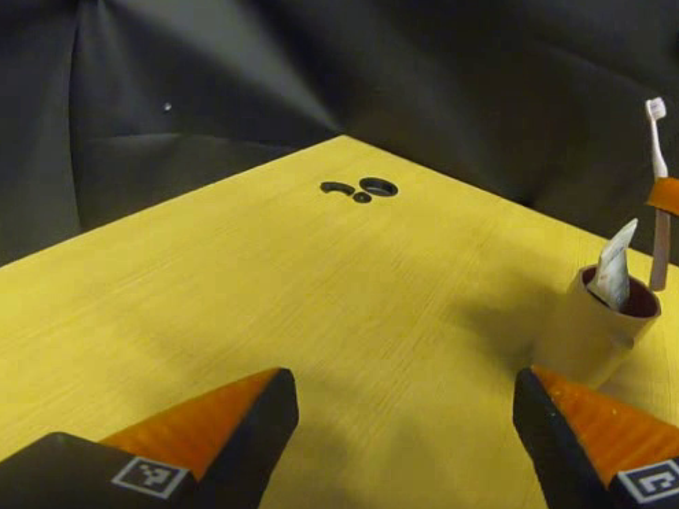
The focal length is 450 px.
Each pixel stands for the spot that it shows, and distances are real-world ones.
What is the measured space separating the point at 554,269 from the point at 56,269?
1.669 feet

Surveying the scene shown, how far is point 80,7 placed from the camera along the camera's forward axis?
1.650ft

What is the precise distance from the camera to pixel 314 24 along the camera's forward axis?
22.23 inches

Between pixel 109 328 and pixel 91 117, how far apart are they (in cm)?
49.7

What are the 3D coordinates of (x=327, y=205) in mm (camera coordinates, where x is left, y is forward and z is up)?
(15, 506, 64)

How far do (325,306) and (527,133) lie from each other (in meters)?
0.393

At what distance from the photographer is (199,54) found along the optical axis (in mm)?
597

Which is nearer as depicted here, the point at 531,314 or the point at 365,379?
the point at 365,379

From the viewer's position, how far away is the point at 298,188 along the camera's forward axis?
0.524 metres

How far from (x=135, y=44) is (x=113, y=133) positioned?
0.541ft

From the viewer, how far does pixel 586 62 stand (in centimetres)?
42.7

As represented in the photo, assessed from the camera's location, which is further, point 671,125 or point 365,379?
point 671,125

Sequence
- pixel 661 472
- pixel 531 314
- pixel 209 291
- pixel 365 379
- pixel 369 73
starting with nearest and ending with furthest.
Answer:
pixel 661 472, pixel 365 379, pixel 209 291, pixel 531 314, pixel 369 73

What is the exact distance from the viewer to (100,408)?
232mm

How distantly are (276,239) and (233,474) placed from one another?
340 mm

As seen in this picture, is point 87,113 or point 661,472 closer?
point 661,472

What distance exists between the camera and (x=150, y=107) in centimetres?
62.7

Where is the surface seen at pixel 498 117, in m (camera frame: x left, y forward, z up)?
(-0.216, 0.544, 0.210)

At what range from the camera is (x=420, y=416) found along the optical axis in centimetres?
28.4

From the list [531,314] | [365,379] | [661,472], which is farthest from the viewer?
[531,314]

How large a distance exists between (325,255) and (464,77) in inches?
13.47

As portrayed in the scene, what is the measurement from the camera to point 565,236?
55.0cm

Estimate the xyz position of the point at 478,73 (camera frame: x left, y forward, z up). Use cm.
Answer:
(-18.1, 51.6, 27.1)
